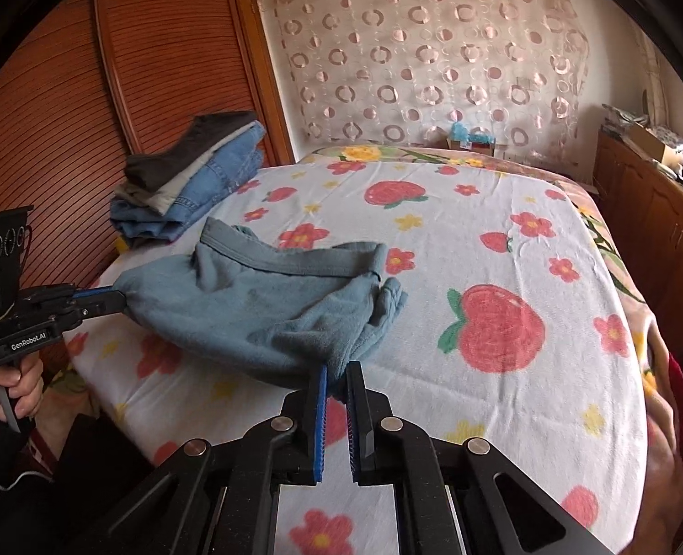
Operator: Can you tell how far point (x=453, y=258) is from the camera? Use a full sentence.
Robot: From where the picture was taken, point (x=453, y=258) is about 246 millimetres away.
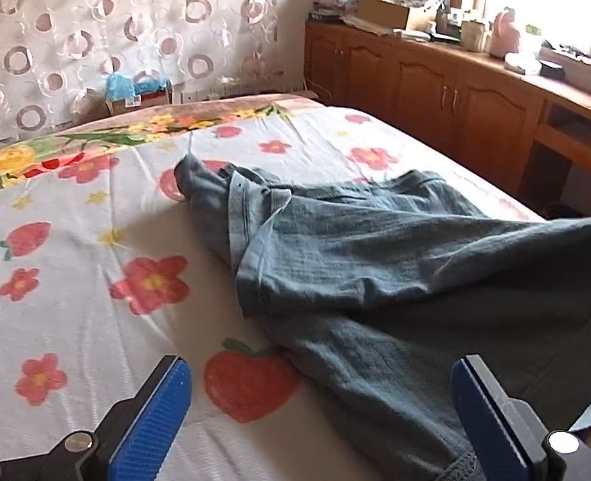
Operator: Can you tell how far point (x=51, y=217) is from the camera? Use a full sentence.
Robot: From where the picture was taken, point (x=51, y=217) is about 299 millimetres away.
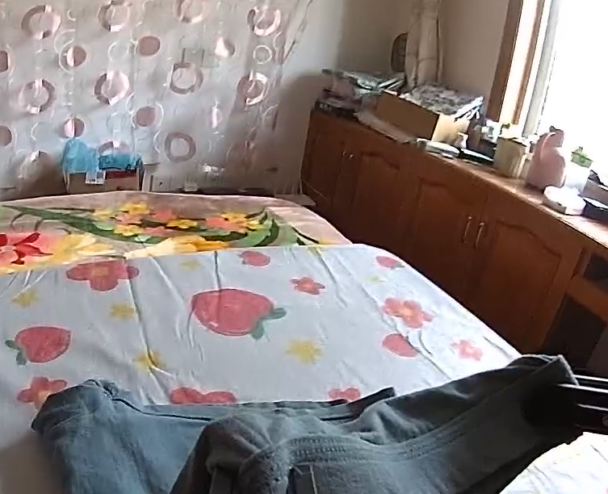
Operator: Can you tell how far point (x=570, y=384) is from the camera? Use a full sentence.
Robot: From where the picture was taken, point (x=570, y=384) is about 167 millimetres away.
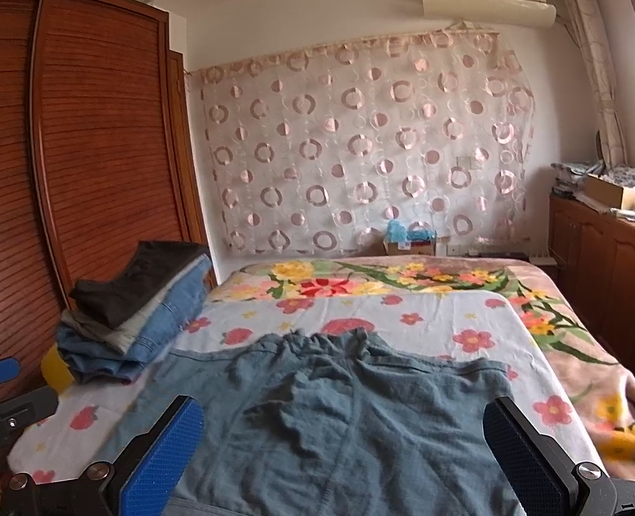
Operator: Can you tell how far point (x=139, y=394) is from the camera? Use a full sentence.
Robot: From where the picture was taken, point (x=139, y=394) is about 375 millimetres away.
